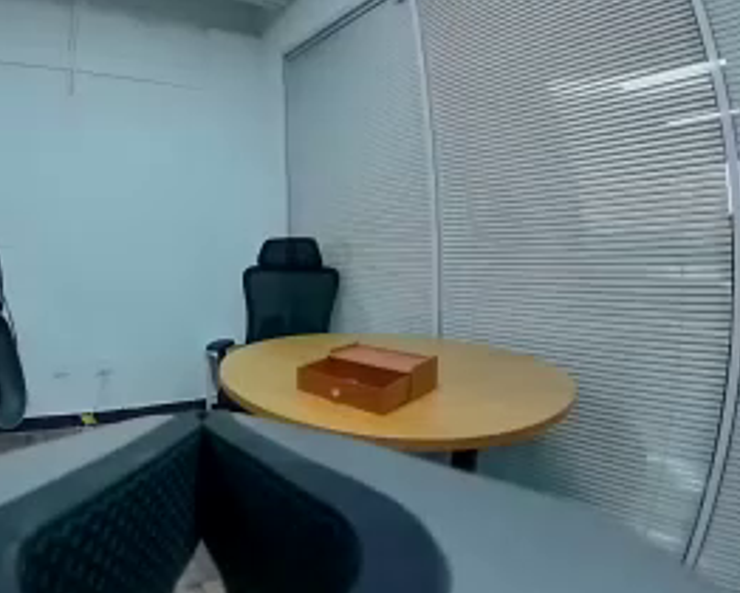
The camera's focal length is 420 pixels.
- does pixel (122, 193) sit further than 1m away from the lens
[A] Yes
[B] No
- A
- So how far away from us is pixel (193, 139) in this picture?
[A] 0.6m
[B] 1.2m
[C] 2.4m
[D] 0.3m
- C
- Checking: how far is pixel (153, 134) from my camera right now?
[A] 2.2m
[B] 1.2m
- A
- depth of pixel (210, 57)
[A] 2.4m
[B] 1.5m
- A
